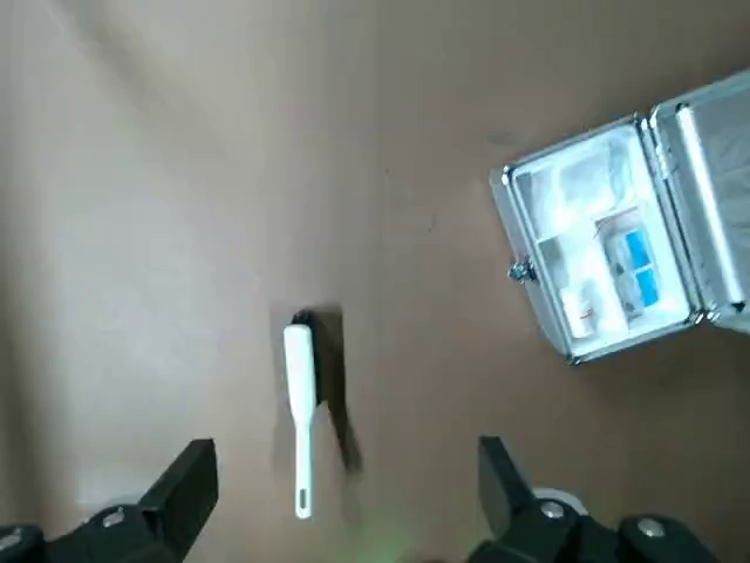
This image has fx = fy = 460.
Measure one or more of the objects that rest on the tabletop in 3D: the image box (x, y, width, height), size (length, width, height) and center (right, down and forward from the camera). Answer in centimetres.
white brush: [284, 324, 32, 196]; [27.4, 3.8, 8.4]; [-10.0, 19.2, 65.9] cm

